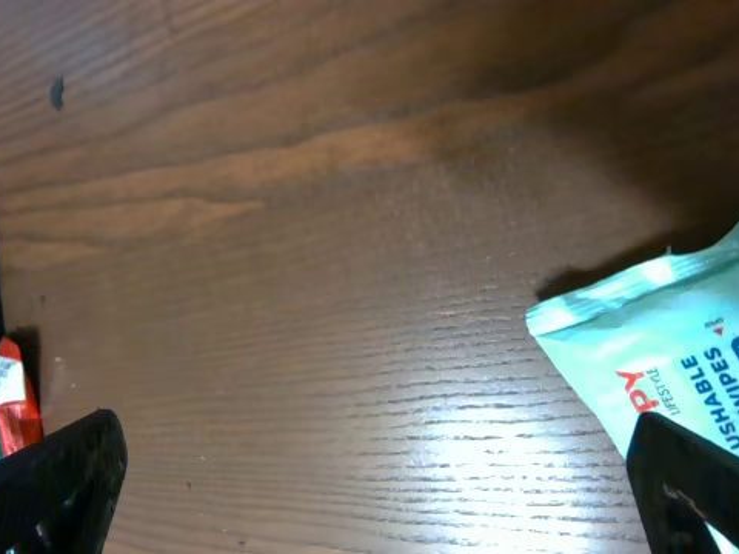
[INFO] the wipes pack located at column 712, row 339 forward distance from tips along the approach axis: 1.7 inches.
[INFO] the wipes pack located at column 712, row 339 left-right relation to gripper: Right.
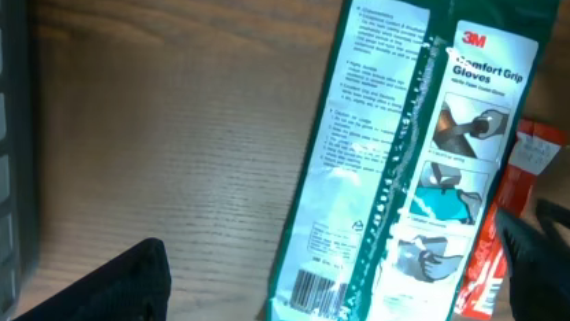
[INFO] the mint-green packet located at column 447, row 15 forward distance from tips along the approach axis: 8.6 inches.
[INFO] the mint-green packet located at column 447, row 15 left-right relation to gripper: Right.
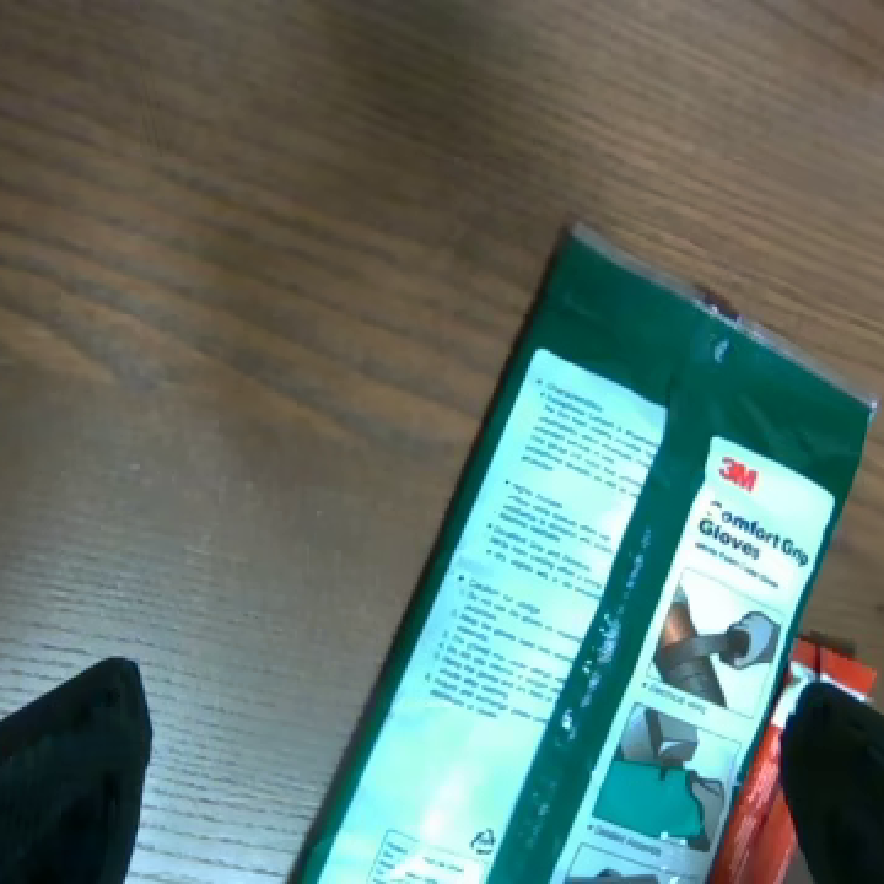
[INFO] the mint-green packet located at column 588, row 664 forward distance from tips along the approach axis: 5.1 inches.
[INFO] the mint-green packet left-right relation to gripper: Right.
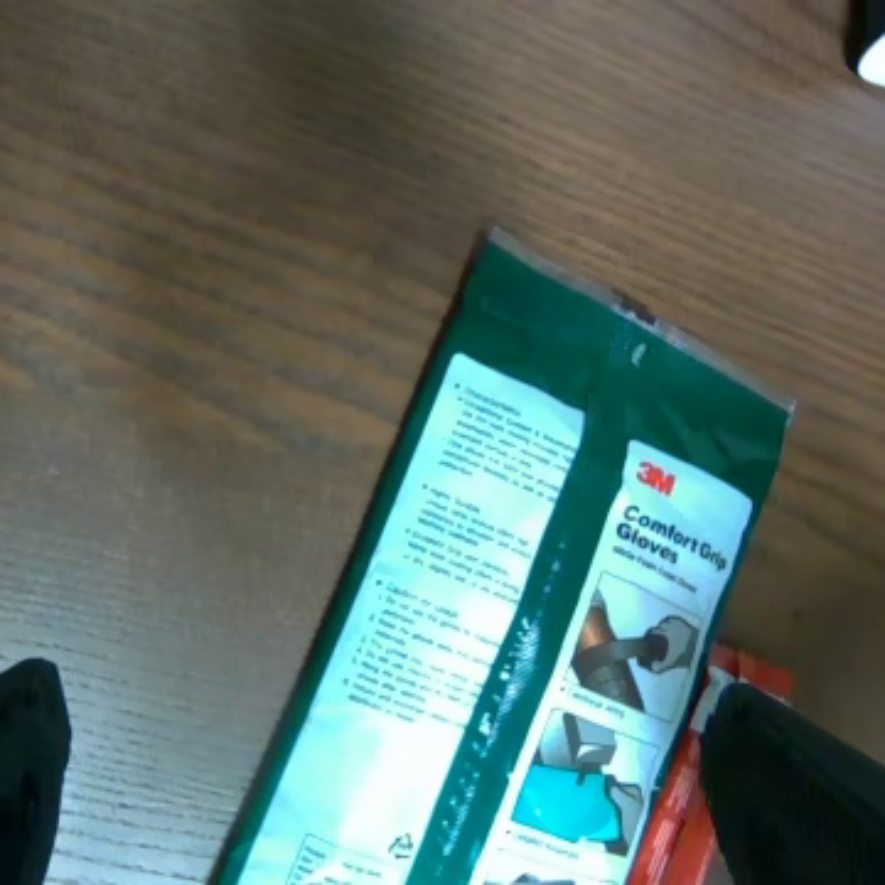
[INFO] the mint-green packet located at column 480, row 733 forward distance from tips along the approach axis: 4.6 inches.
[INFO] the mint-green packet left-right relation to gripper: Right.
